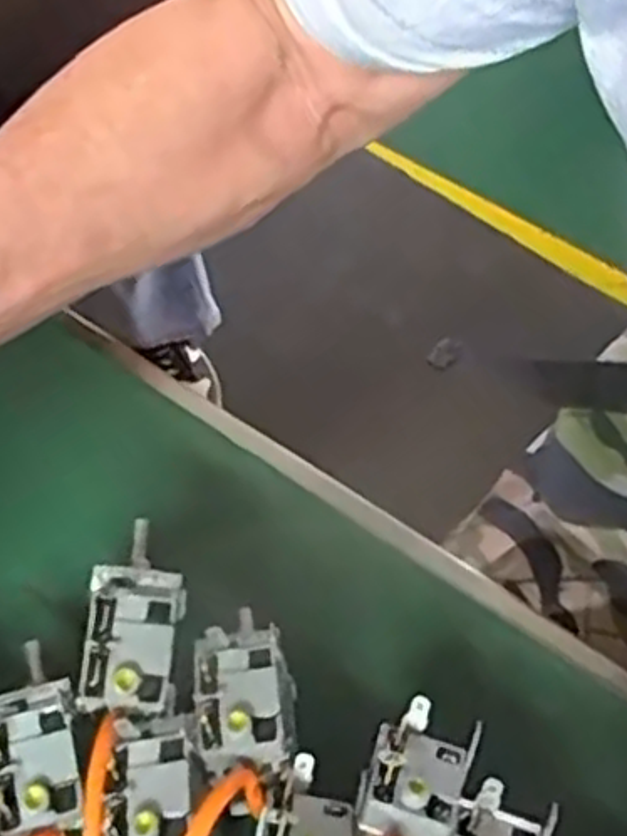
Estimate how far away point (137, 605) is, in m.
0.27
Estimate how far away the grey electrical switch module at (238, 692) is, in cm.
27.1
